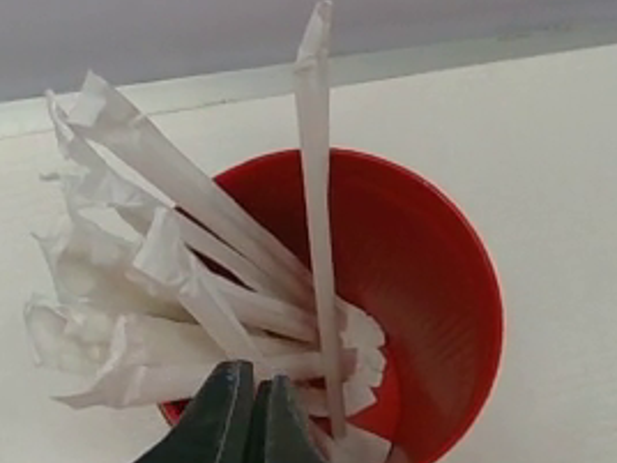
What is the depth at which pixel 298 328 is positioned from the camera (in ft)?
1.02

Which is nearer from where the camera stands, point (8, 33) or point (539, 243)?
point (8, 33)

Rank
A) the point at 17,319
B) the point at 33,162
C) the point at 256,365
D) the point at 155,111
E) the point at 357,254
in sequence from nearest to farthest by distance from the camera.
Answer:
the point at 256,365
the point at 357,254
the point at 17,319
the point at 33,162
the point at 155,111

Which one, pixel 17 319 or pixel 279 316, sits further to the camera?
pixel 17 319

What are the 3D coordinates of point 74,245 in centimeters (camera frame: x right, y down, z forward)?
(-5.1, 0.3, 19.6)

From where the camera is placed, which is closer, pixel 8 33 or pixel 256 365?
pixel 256 365

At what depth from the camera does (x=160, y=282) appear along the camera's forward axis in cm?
20.0

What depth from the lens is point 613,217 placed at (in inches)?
17.82

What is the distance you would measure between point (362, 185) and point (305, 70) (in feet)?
0.20

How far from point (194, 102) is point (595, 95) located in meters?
0.21

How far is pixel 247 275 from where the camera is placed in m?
0.28

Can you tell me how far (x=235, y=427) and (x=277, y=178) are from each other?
0.18 metres

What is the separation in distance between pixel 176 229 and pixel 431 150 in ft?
0.88

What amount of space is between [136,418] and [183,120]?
14.8 cm

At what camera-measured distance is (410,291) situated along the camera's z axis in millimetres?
342

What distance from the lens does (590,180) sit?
459mm

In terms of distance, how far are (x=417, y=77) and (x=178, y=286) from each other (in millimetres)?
292

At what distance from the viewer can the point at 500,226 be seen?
446mm

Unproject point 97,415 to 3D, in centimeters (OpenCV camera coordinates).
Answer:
(-9.3, 8.1, 39.4)

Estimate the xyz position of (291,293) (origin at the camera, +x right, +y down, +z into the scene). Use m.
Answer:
(-0.006, 0.022, 0.311)

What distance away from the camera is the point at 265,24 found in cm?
45.2

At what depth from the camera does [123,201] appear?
0.663ft

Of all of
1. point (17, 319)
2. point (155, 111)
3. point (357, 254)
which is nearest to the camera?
point (357, 254)
